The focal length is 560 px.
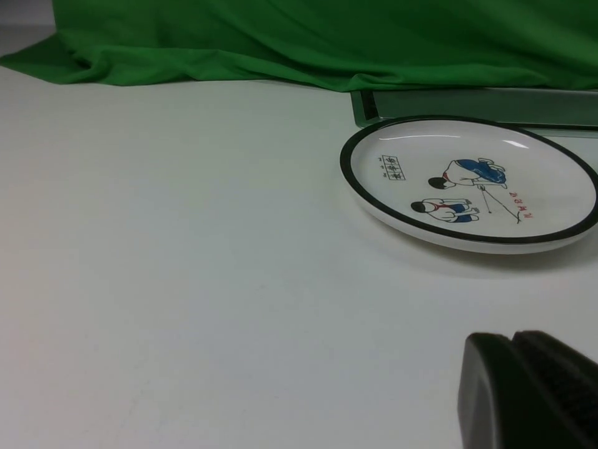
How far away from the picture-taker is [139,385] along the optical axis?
0.902 ft

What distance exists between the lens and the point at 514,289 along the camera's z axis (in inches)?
13.63

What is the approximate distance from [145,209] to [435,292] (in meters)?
0.208

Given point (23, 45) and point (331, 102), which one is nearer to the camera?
point (331, 102)

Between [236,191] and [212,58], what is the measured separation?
241mm

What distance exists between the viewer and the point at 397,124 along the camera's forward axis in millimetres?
484

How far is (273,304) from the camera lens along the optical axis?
12.86 inches

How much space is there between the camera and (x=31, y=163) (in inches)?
17.70

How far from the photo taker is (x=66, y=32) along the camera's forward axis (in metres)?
0.602

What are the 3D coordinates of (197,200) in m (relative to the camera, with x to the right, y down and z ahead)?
(-0.074, -0.018, 0.414)

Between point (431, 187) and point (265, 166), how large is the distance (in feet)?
0.437

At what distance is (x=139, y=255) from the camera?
1.173ft

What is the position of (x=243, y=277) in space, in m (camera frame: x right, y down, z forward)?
(-0.034, 0.033, 0.344)

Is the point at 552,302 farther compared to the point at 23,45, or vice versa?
the point at 23,45

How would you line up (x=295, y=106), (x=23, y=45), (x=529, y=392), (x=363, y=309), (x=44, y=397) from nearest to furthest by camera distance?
(x=529, y=392) < (x=44, y=397) < (x=363, y=309) < (x=295, y=106) < (x=23, y=45)

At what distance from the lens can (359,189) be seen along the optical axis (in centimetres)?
39.0

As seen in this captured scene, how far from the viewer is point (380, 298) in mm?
334

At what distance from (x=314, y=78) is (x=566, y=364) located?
53.6cm

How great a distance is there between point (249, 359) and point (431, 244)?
15.5 cm

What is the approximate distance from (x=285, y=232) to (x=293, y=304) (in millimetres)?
71

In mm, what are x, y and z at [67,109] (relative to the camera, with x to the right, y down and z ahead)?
(-219, -109, 535)

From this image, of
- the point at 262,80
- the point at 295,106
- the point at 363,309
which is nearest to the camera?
the point at 363,309

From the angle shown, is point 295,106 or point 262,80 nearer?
point 295,106
